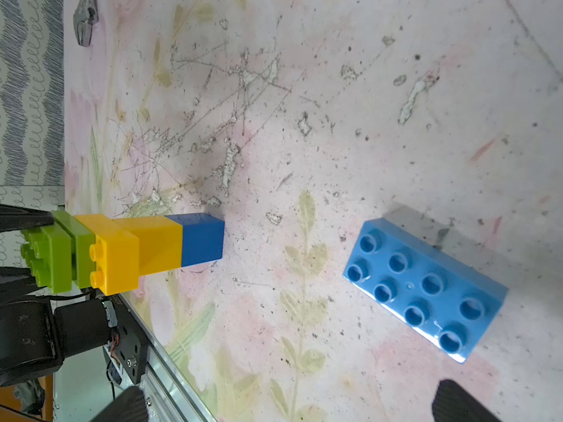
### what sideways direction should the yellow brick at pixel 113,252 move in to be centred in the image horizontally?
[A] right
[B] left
A

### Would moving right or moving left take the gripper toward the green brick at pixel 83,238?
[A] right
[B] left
B

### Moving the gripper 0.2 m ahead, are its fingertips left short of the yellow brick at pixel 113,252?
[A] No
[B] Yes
A

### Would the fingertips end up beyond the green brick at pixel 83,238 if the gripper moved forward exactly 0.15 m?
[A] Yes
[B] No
A

